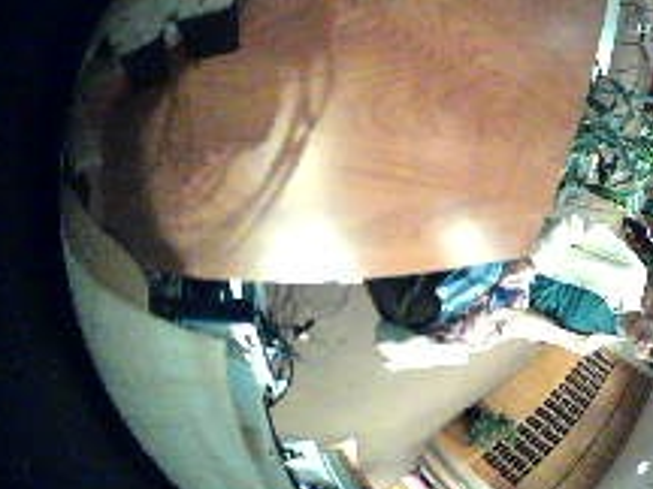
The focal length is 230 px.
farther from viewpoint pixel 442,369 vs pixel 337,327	pixel 442,369
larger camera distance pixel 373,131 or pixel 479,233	pixel 479,233
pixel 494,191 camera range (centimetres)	23
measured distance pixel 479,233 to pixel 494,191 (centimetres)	6
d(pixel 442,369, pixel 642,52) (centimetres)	504
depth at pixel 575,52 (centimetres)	11
